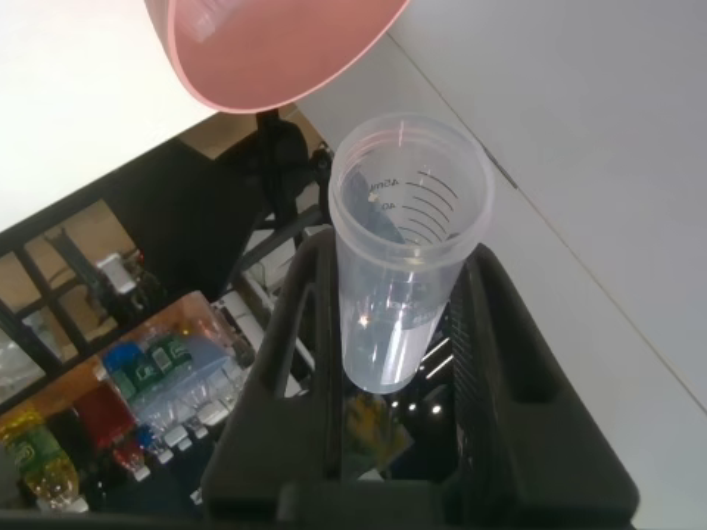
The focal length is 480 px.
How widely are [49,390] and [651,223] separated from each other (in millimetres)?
812

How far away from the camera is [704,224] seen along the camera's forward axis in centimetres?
28.4

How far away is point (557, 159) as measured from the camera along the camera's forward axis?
0.352 meters

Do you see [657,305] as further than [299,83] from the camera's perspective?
Yes

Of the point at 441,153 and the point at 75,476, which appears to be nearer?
the point at 441,153

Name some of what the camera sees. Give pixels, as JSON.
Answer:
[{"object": "clear test tube", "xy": [404, 234]}]

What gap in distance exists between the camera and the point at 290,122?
112.8cm

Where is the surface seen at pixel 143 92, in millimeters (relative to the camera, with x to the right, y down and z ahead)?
(-132, -109, 299)

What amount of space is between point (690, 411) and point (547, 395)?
1.337ft

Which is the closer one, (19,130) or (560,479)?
(560,479)

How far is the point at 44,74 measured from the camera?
242 mm

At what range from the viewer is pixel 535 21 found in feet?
0.979

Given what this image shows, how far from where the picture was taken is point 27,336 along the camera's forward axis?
0.840 metres

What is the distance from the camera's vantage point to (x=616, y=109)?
28.7cm

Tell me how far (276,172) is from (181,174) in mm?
195

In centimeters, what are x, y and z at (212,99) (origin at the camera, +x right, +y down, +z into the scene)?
(-6.6, -7.7, 22.4)

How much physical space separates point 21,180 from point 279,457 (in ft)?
1.001

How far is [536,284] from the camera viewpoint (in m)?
0.476
